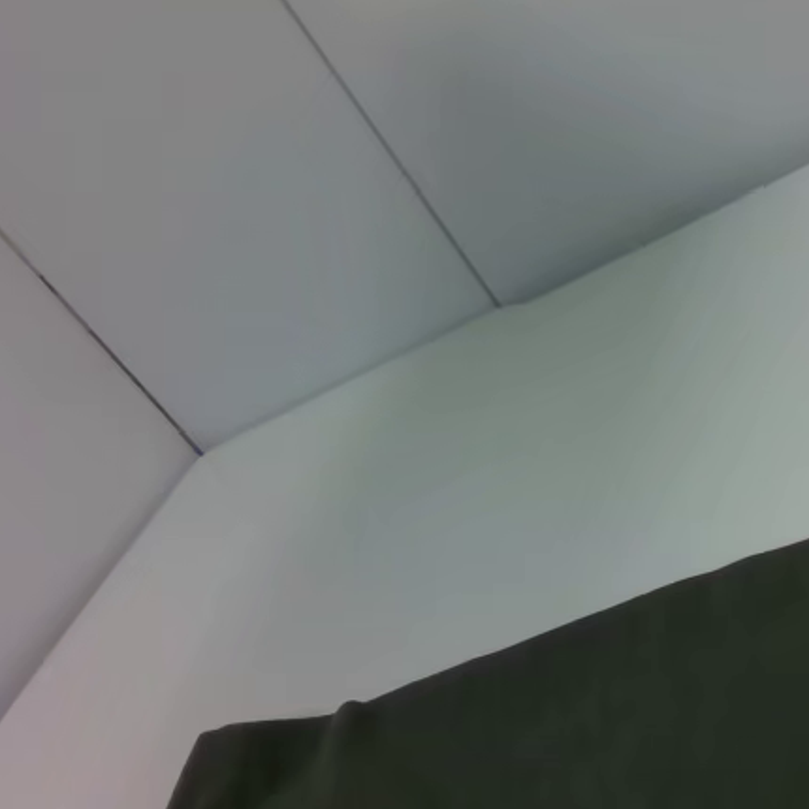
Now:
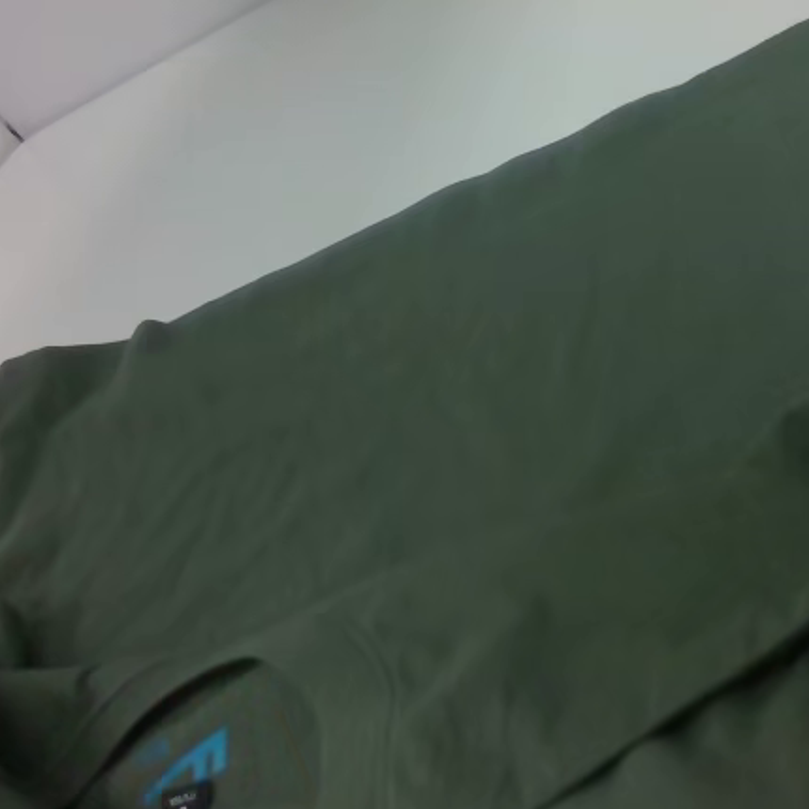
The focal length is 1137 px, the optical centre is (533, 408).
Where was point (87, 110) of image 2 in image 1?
[265, 426]
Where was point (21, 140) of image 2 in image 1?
[200, 453]
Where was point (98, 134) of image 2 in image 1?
[278, 456]
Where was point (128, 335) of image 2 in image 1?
[326, 712]
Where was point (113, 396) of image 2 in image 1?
[315, 788]
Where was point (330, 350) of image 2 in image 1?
[561, 774]
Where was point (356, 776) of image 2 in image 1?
out of view
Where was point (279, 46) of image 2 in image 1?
[461, 381]
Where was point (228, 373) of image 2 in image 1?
[444, 782]
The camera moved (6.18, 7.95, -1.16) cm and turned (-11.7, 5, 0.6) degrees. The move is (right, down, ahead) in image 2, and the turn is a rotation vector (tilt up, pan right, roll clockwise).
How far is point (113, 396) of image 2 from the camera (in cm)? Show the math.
Same point in image 1: (315, 788)
Lens distortion: small
Corrected for the turn = (315, 788) rotated by (11.7, -5, -0.6) degrees = (225, 551)
Shift in y = 551 - 396 = 155 px
Pixels from centre = 551 - 408 = 143 px
Depth = (focal length · move down - pixels from centre · move ahead) / shift = (1137 · 7.95 - 143 · (-1.16)) / 155 = (9039.15 - (-165.88)) / 155 = 9205.03 / 155 = 59.4 cm
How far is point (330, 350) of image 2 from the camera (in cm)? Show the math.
Same point in image 1: (561, 774)
Lens distortion: small
Corrected for the turn = (561, 774) rotated by (11.7, -5, -0.6) degrees = (465, 531)
Shift in y = 531 - 350 = 181 px
Pixels from centre = 531 - 408 = 123 px
Depth = (focal length · move down - pixels from centre · move ahead) / shift = (1137 · 7.95 - 123 · (-1.16)) / 181 = (9039.15 - (-142.68)) / 181 = 9181.83 / 181 = 50.7 cm
